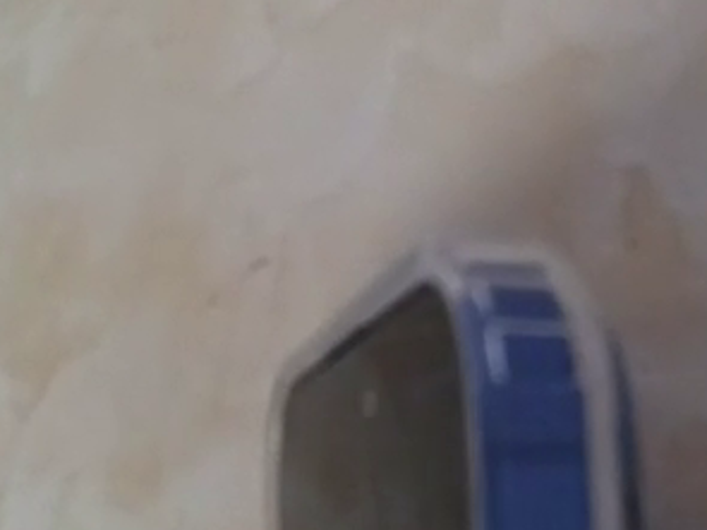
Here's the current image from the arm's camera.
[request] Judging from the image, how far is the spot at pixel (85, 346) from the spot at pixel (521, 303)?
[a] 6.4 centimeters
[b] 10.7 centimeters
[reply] b
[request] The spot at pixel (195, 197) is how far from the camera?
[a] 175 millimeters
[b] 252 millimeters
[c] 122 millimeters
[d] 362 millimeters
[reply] a
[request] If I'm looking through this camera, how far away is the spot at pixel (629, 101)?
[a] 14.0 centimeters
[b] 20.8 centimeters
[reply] a
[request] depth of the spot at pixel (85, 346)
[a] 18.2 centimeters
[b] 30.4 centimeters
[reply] a
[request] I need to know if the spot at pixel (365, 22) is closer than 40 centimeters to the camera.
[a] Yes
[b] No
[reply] a
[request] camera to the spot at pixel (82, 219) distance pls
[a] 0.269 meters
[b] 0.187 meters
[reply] b
